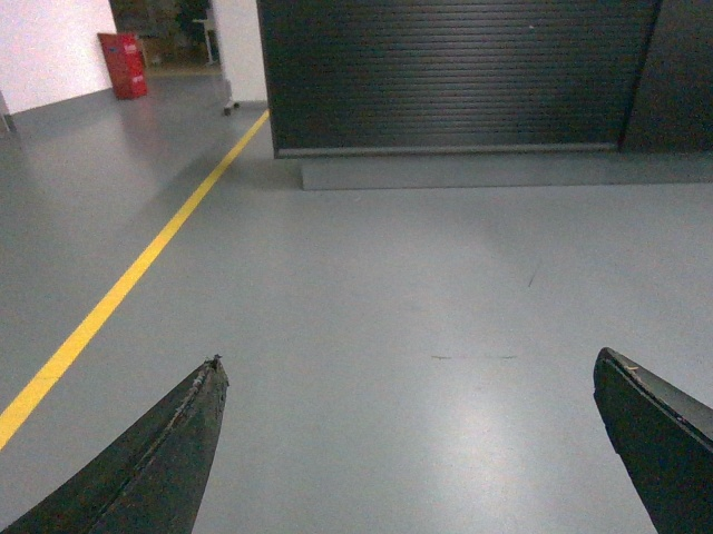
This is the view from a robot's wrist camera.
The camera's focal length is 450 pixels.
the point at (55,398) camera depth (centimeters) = 85.5
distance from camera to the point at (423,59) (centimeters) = 150.6
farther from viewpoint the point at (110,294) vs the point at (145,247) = point at (145,247)
